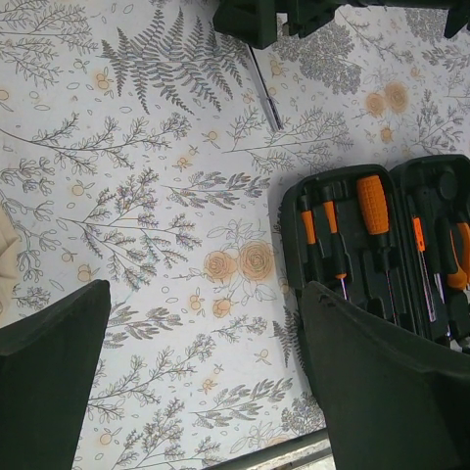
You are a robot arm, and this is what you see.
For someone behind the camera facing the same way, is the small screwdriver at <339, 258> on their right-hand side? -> yes
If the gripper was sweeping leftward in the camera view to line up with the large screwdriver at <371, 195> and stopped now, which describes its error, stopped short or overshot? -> overshot
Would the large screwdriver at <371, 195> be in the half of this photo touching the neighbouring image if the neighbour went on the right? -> yes
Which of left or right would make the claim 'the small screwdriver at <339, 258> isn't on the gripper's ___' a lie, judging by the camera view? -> right
